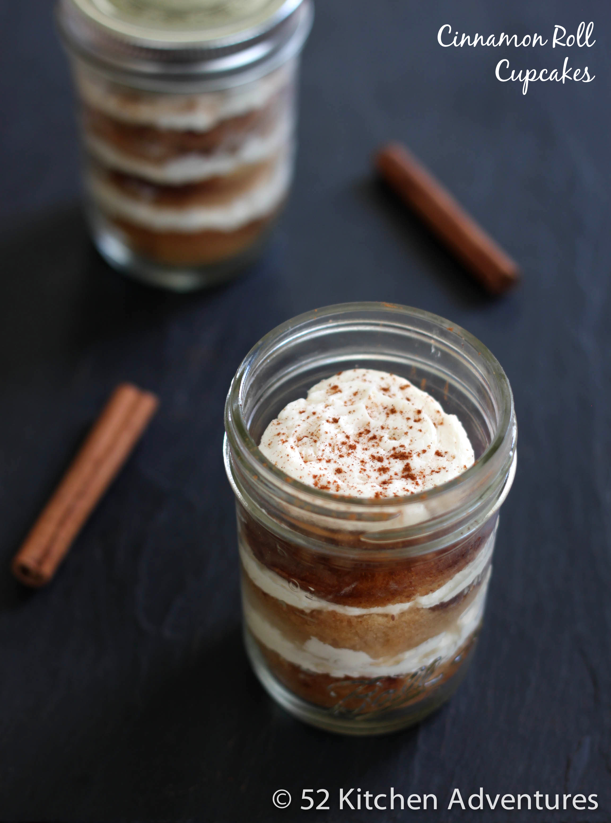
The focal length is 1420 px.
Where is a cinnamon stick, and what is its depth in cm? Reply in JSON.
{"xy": [84, 483], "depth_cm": 45.2}
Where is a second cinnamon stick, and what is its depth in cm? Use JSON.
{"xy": [446, 219], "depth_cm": 53.5}
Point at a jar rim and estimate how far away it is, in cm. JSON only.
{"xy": [363, 504], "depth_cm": 32.5}
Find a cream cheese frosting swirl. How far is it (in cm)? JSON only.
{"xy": [368, 438], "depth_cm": 36.1}
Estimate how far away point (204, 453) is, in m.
0.472
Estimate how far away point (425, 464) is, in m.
0.354
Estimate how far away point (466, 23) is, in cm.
61.5
